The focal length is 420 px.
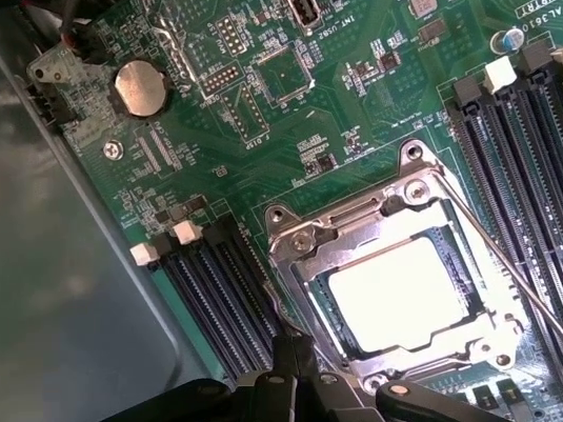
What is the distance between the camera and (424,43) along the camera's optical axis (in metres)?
0.143

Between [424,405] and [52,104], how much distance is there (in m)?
0.158

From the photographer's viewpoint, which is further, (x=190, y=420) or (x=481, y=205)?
(x=481, y=205)

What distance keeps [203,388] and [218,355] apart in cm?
9.1

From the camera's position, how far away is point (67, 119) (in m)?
0.161

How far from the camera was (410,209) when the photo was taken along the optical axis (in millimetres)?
151

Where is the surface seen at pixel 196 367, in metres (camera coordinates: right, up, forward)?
(-0.039, -0.071, 0.184)

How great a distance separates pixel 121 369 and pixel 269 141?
100 mm

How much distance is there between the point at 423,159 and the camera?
153mm

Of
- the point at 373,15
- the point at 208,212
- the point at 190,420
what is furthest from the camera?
the point at 208,212

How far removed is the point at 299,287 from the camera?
0.169 metres

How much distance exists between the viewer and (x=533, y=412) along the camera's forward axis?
0.179 m

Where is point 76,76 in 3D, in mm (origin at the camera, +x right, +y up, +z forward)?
(-80, 52, 158)

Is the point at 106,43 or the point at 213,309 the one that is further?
the point at 213,309

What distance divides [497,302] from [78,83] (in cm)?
18.4

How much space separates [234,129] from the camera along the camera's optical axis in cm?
15.8

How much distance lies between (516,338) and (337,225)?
87 millimetres

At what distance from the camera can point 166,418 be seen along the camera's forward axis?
84 millimetres

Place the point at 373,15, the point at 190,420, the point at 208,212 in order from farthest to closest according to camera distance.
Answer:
1. the point at 208,212
2. the point at 373,15
3. the point at 190,420

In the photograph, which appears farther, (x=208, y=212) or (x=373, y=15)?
(x=208, y=212)

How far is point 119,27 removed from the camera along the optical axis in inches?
5.95

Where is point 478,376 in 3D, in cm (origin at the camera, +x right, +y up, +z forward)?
(8.3, -7.0, 17.5)

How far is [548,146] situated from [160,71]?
0.455ft
